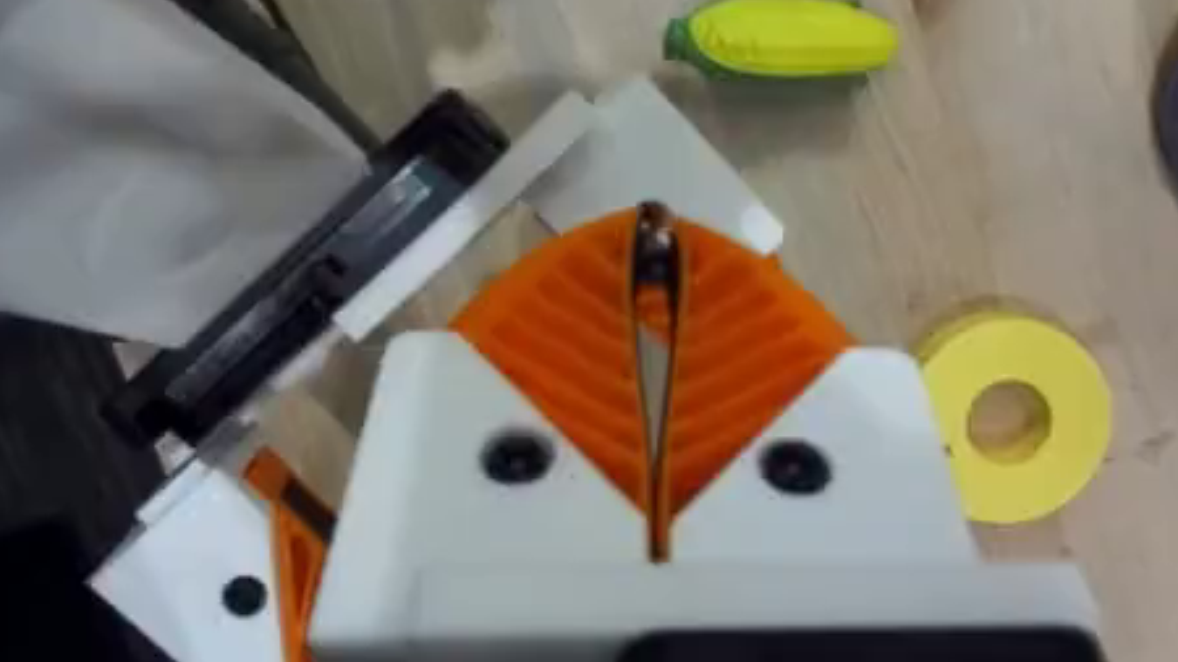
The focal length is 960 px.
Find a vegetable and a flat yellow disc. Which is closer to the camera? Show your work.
Vegetable: pixel (786, 35), depth: about 36.1 cm
Flat yellow disc: pixel (1009, 412), depth: about 41.2 cm
Comparison: 36.1 < 41.2
Closer to the camera: vegetable
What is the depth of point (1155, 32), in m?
0.400
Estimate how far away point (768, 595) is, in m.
0.101
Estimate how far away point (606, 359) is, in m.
0.163
